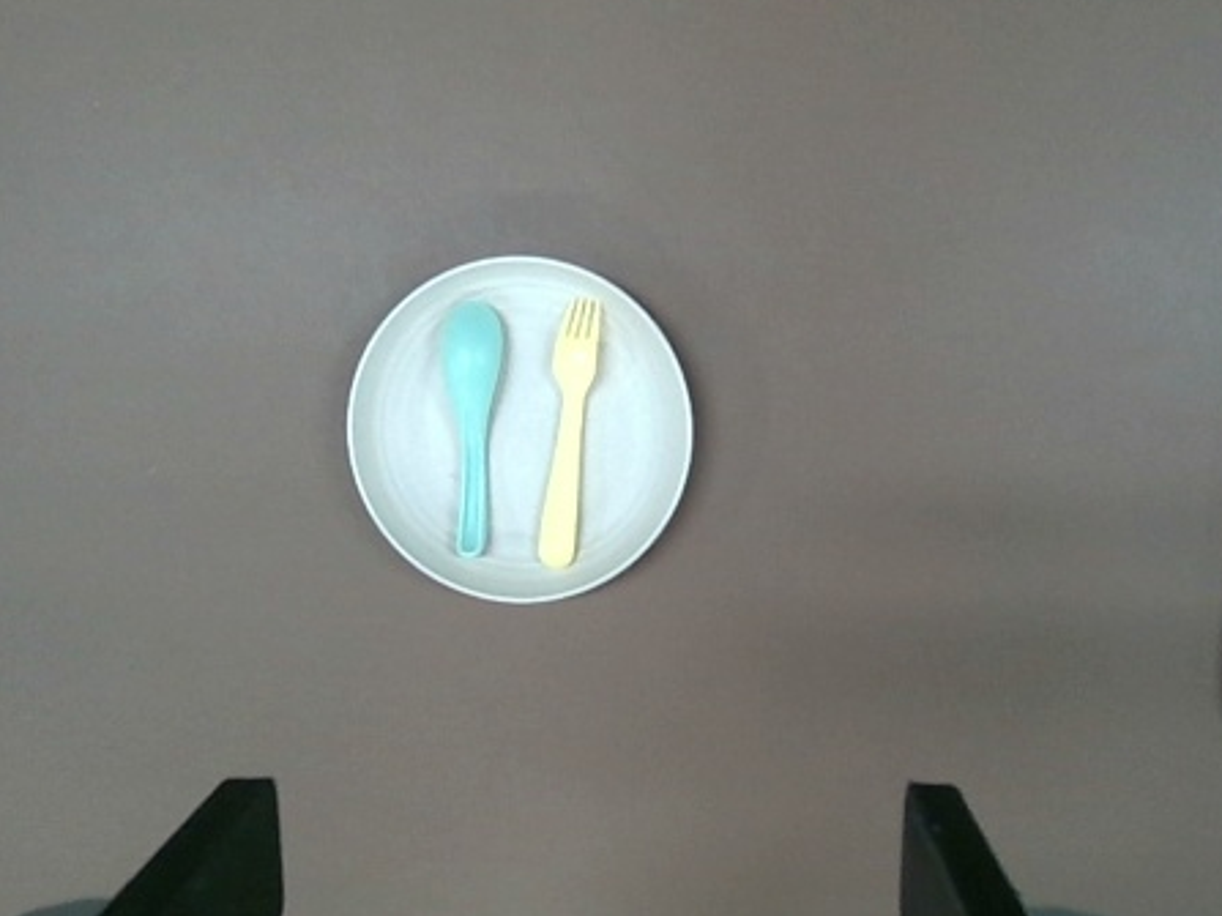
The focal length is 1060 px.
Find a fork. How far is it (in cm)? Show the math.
Position in the image: (569, 471)
Edge pixels: (555, 569), (582, 297)
Apparent size = √((582 − 555)² + (569 − 297)²) = 273 px
Physical size ≈ 15.9 cm
Depth = focal length × physical size / apparent size = 1060 × 15.9 / 273 = 61.7 cm
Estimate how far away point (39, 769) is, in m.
0.647
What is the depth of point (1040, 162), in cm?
60.6
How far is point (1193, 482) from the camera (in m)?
0.620
